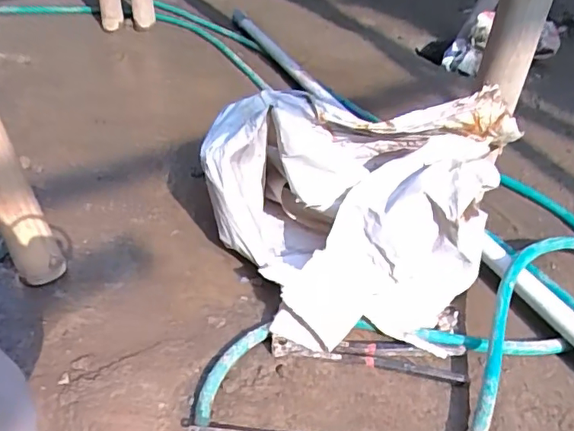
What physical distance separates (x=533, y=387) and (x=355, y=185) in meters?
0.345

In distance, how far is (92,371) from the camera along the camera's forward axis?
2.222 ft

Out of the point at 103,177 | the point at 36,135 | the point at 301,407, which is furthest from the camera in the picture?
the point at 36,135

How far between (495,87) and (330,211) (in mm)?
297

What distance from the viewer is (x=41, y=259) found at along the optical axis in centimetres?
78.4

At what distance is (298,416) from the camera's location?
0.643 meters

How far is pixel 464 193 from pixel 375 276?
164mm

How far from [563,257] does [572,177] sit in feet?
0.826

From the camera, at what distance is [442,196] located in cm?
71.5

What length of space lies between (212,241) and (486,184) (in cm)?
43.6

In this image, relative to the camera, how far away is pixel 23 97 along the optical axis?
4.273ft

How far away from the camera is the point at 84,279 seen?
2.674 ft

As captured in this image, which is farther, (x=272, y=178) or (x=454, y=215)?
(x=272, y=178)

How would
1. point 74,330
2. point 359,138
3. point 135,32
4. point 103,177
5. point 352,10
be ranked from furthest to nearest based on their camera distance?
point 352,10 > point 135,32 > point 103,177 > point 359,138 > point 74,330

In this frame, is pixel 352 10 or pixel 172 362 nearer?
pixel 172 362

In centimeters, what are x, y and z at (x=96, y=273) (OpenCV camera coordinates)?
(-28.7, 8.8, 82.2)

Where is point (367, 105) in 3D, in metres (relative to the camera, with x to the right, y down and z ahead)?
(0.216, -0.296, 1.471)

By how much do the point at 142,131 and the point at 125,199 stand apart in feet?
1.070

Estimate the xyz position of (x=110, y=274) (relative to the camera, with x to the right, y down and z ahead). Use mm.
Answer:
(-264, 88, 815)

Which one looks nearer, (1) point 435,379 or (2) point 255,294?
(1) point 435,379

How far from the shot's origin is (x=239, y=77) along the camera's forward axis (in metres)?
1.499

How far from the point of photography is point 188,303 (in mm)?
792

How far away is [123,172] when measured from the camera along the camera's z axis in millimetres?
1059
